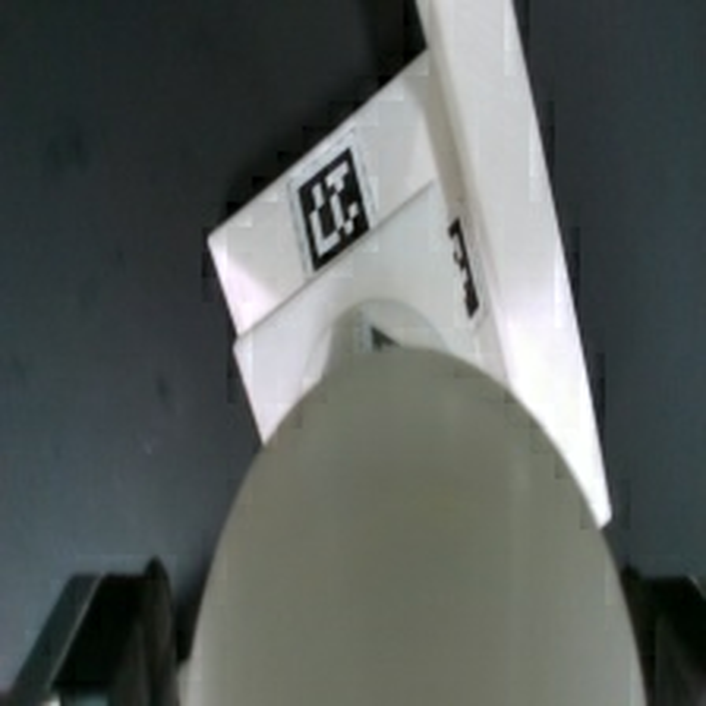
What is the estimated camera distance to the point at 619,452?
0.203m

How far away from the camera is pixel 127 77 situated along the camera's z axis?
17.6cm

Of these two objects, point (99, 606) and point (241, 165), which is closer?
point (99, 606)

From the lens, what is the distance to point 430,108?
16.8cm

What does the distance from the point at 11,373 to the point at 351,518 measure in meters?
0.180

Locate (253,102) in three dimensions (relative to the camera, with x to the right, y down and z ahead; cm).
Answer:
(-3.7, -4.9, 17.8)

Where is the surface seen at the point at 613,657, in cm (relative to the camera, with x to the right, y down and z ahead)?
(3.3, 2.3, 6.5)

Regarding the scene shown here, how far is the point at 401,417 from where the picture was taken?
6.8cm

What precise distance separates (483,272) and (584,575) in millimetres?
116

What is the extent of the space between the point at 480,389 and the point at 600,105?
145 millimetres

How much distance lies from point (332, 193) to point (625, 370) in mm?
123

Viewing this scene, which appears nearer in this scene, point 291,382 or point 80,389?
point 291,382

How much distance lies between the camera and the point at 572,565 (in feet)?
0.216

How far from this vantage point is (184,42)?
0.573ft

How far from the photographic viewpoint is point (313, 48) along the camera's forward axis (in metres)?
0.176

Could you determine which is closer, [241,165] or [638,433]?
[241,165]

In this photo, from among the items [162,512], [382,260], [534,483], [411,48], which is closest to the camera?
[534,483]

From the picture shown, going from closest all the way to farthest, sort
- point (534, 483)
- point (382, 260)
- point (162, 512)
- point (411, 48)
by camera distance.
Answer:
point (534, 483) < point (382, 260) < point (411, 48) < point (162, 512)

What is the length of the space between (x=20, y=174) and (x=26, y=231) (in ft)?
0.038

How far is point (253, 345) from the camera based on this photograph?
0.418 ft

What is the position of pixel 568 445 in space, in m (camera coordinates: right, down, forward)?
(0.071, 0.019, 0.169)

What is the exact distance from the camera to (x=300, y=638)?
0.216 feet

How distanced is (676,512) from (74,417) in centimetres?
24.3
